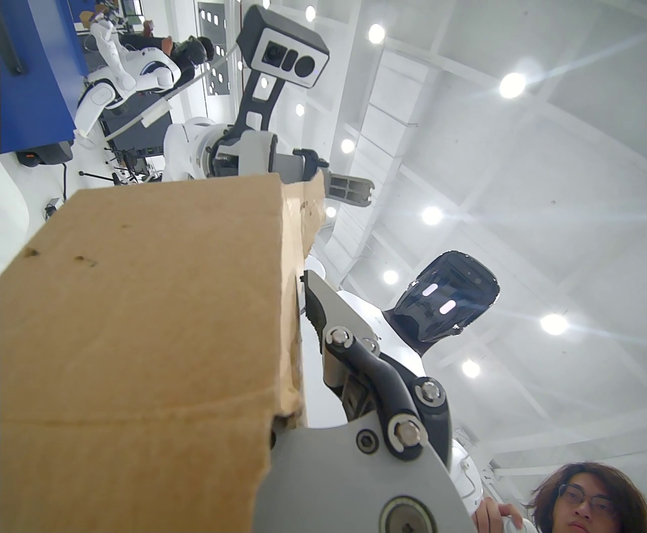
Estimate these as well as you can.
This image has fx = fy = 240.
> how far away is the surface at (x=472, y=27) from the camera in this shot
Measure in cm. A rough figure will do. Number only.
350
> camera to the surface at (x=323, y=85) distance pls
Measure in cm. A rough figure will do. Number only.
582
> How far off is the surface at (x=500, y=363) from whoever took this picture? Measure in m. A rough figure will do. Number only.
5.25
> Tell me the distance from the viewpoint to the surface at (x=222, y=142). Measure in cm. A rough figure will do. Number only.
23
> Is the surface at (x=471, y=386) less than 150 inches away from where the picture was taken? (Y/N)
N
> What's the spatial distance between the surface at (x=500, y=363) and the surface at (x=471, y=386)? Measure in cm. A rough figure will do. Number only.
107
